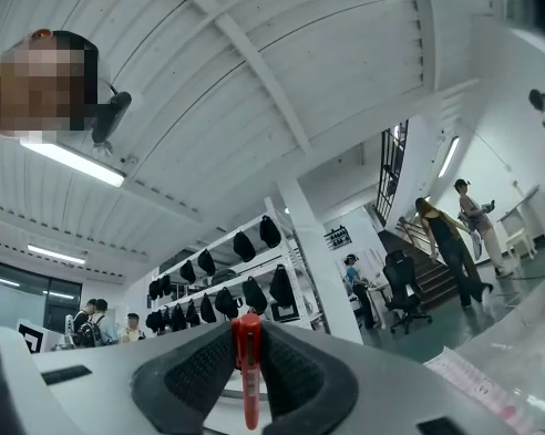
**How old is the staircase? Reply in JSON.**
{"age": null, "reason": "The photo doesn't show how old the staircase is."}

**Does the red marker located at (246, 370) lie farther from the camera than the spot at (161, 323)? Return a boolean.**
false

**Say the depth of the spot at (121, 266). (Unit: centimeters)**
322

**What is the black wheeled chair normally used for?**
It is normally used for sitting at a desk or workstation.

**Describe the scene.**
A gripper holds a red, pen-like object in a bright indoor workspace with a white ceiling and strip lights. Behind it, rows of black items hang on a white rack, and there is a staircase with a black office chair nearby. Several people are standing or working around the room.

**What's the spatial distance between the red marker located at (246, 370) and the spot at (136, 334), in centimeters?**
295

